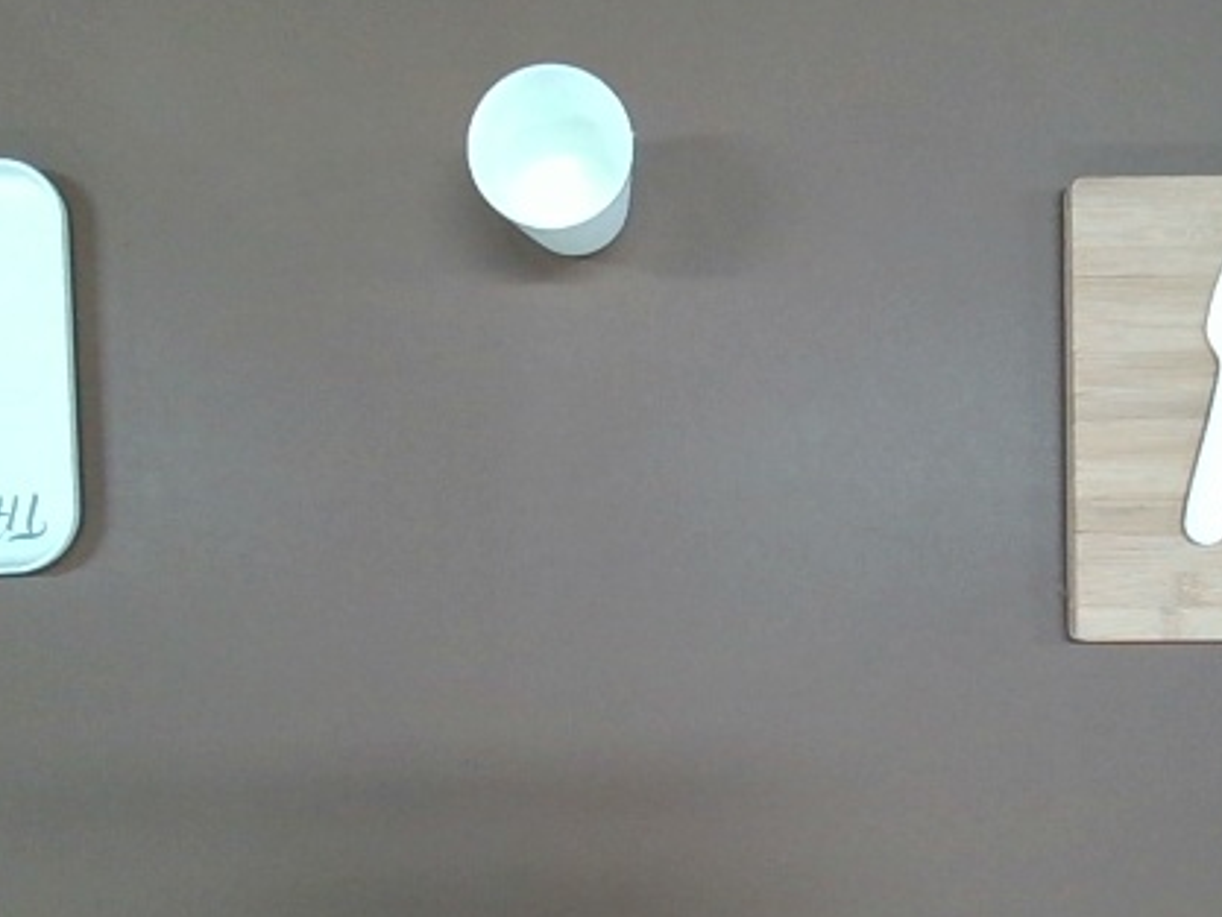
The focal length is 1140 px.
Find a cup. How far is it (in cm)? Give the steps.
Pixel: (549, 133)
Endpoints: (484, 94), (626, 208)
Size in pixels = sqrt((626 - 484)^2 + (208 - 94)^2) = 182 px
Physical size: about 8.4 cm
Distance from the camera = focal length * physical size / size in pixels = 1140 * 8.4 / 182 = 52.6 cm
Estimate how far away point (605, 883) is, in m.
0.59
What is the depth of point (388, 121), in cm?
60.3
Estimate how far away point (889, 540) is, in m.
0.59
